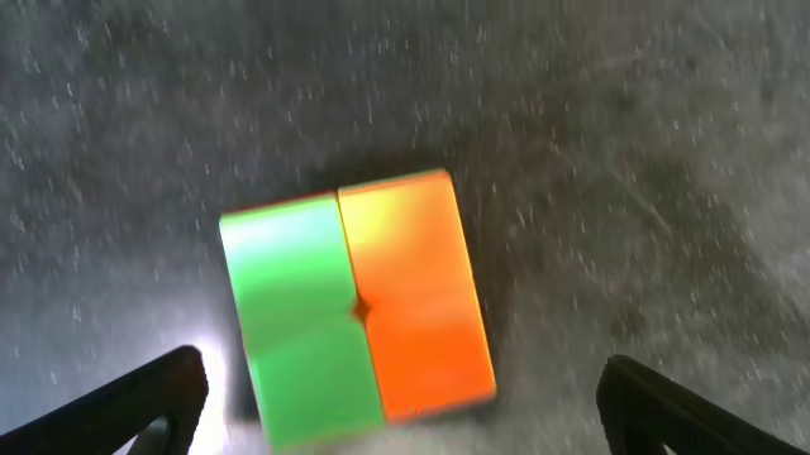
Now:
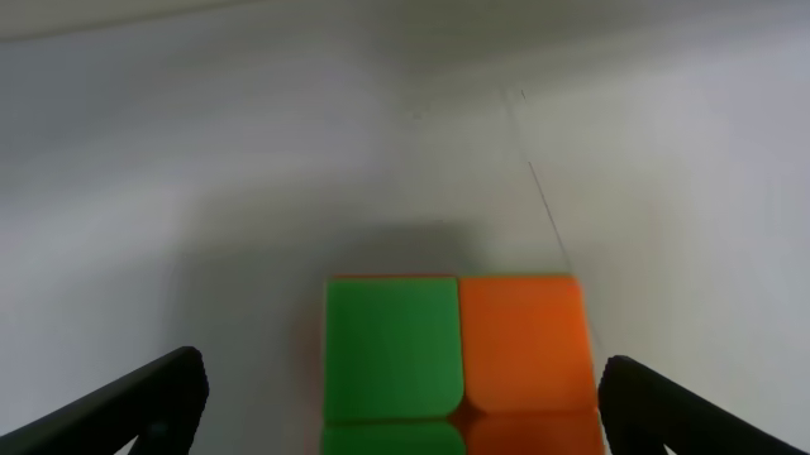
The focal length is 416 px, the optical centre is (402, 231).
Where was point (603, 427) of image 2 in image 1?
on the gripper
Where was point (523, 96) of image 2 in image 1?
out of view
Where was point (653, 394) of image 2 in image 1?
on the gripper
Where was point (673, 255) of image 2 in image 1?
out of view
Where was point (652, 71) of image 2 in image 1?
out of view
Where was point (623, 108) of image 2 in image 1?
out of view
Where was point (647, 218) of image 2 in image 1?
out of view
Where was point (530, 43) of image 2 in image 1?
out of view
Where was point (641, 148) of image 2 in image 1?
out of view
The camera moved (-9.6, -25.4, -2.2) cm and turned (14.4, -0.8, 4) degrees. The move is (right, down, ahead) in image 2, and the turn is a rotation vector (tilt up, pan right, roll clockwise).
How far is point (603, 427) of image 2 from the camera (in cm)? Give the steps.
Match in image 1: it moves with the camera, so can't triangulate
Depth by eye ≈ 9.7 cm
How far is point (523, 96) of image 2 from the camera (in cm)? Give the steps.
Match in image 1: out of view, so can't triangulate
Depth by eye ≈ 16.7 cm
